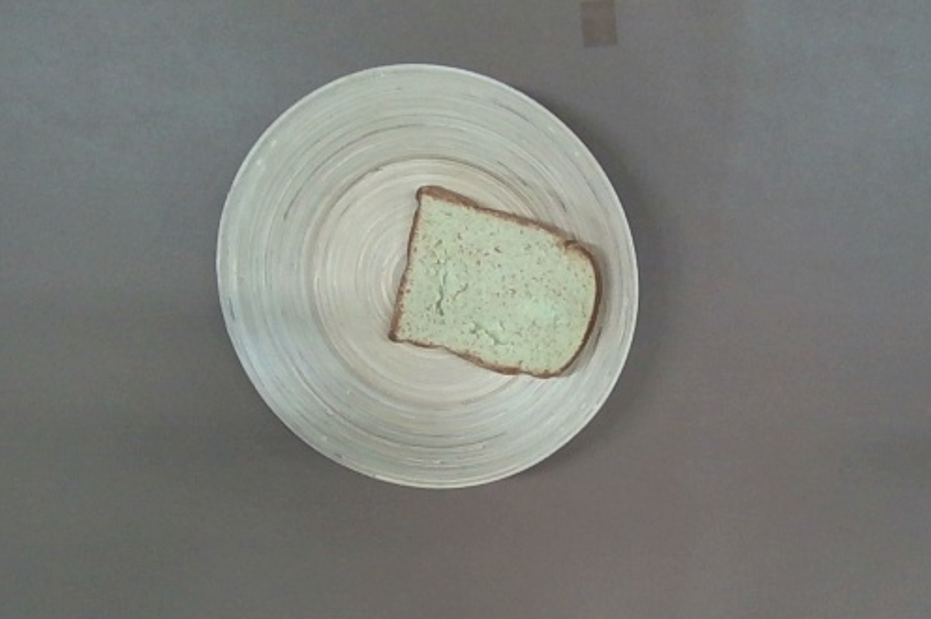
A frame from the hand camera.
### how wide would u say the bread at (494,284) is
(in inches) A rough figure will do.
6 inches

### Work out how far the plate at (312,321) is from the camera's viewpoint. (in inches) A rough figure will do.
22 inches

